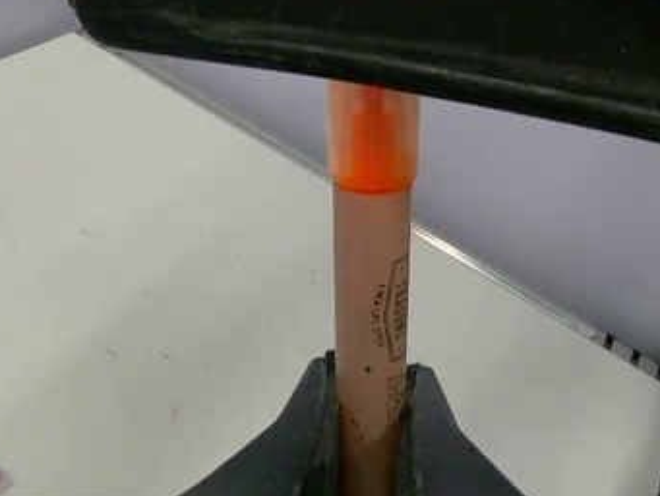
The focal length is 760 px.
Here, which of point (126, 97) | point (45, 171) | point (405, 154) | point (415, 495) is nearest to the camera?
point (415, 495)

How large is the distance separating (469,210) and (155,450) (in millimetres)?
403

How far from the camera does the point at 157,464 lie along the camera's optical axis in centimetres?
49.0

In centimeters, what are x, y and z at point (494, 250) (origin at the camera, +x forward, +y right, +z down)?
(76.8, 17.0, 0.3)

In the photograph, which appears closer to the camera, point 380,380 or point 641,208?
point 380,380

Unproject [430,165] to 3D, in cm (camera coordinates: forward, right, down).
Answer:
(75.6, 10.2, -8.2)

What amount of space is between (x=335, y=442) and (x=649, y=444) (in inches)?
23.66

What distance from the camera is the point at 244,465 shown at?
0.304 feet

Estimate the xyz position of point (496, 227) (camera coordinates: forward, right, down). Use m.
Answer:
(0.755, 0.169, -0.020)

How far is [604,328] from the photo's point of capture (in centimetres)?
74.7

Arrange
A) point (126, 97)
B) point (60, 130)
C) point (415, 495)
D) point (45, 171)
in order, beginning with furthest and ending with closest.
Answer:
point (126, 97), point (60, 130), point (45, 171), point (415, 495)

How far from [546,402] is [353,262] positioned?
1.825 ft

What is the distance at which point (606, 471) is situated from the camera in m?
0.58

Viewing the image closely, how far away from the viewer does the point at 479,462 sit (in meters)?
0.09

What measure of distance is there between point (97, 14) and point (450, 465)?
6.4 centimetres

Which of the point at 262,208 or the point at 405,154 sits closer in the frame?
the point at 405,154

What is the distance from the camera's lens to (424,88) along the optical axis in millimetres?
86

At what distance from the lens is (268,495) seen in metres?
0.08

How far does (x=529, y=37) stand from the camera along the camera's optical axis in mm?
85

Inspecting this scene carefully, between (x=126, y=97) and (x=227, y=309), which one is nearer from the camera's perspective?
(x=227, y=309)

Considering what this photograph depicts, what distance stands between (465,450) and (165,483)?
1.383 ft

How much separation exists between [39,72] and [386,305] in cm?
71.8

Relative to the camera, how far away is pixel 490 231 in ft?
2.49
